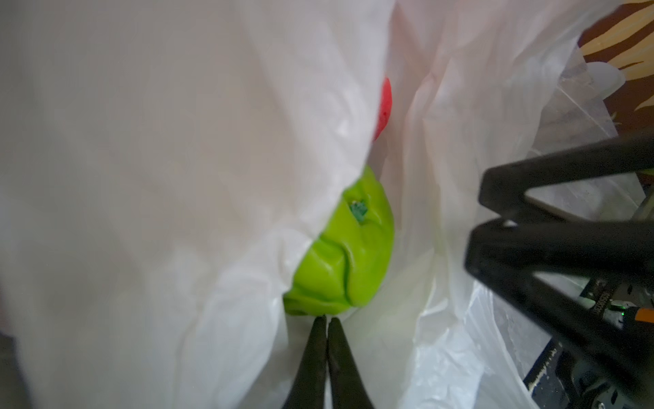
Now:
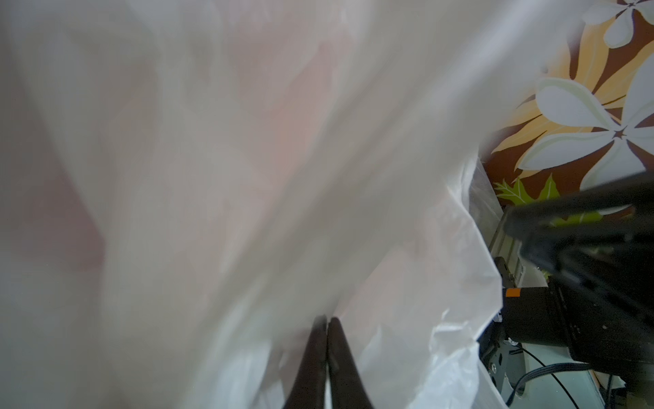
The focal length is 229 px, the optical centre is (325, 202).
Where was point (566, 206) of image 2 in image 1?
moved
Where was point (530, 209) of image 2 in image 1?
moved
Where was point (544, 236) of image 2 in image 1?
moved
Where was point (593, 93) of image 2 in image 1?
out of view
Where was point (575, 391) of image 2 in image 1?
out of view
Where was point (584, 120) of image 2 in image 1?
out of view
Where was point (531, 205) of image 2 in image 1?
moved
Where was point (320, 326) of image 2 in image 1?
on the gripper
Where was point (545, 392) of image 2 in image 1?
out of view
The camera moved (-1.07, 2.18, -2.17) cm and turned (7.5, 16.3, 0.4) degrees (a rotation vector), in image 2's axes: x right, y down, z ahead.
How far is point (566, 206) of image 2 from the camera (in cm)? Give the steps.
Same point in image 1: it moved, so can't triangulate
Depth: about 11.8 cm
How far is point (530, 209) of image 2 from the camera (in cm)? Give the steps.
Same point in image 1: it moved, so can't triangulate
Depth: about 12.3 cm
